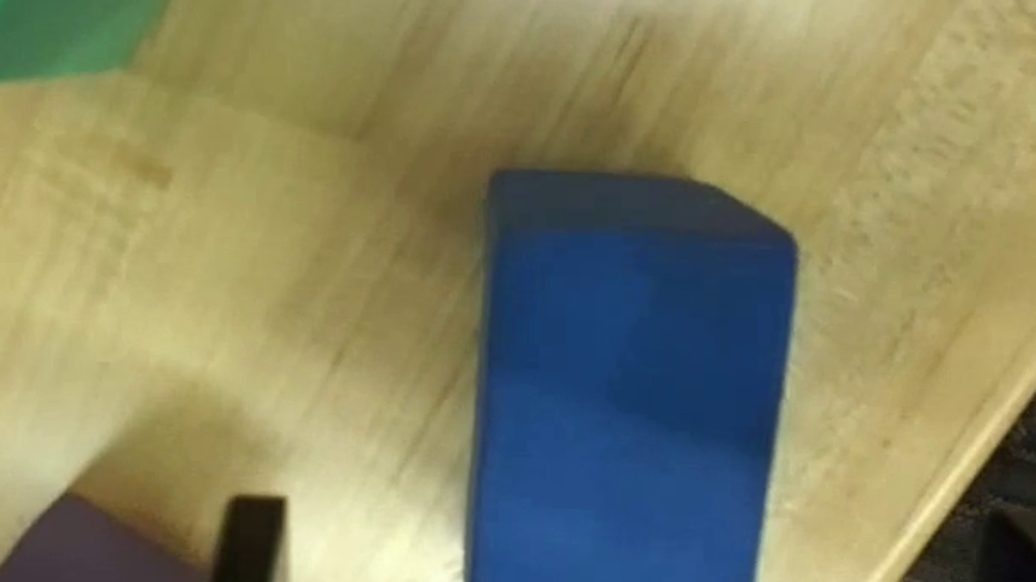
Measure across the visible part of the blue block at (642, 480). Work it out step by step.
Real size ~ 3.7 cm
Opposite edges: (474, 469), (767, 489)
Size in pixels = sqrt((767 - 474)**2 + (489 - 469)**2) = 294 px
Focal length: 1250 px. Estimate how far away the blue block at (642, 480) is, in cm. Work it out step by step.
Depth = focal length * real size / size in pixels = 1250 * 3.7 / 294 = 15.7 cm
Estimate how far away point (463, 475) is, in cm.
24.0
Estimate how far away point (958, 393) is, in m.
0.230
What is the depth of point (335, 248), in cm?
23.0
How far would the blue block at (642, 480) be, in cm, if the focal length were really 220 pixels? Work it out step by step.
Depth = focal length * real size / size in pixels = 220 * 3.7 / 294 = 2.8 cm
